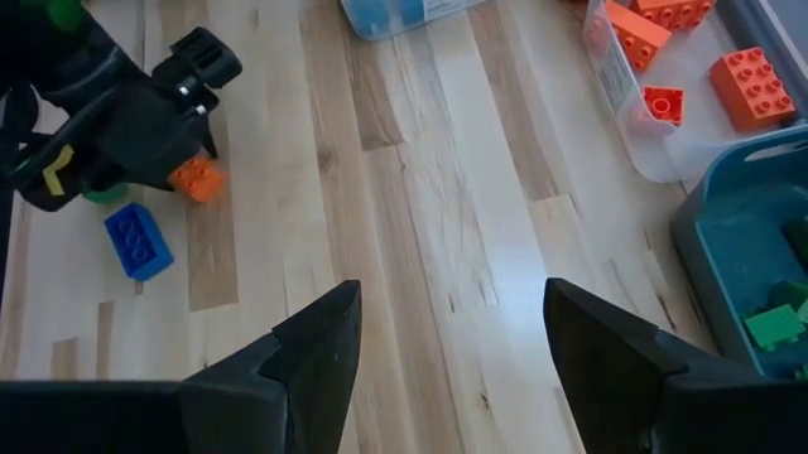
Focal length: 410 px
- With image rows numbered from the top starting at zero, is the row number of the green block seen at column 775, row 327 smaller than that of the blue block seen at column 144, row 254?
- No
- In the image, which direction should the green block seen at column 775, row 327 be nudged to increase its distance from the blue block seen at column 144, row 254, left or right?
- Right
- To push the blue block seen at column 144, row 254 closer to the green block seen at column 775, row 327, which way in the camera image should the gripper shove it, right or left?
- Right
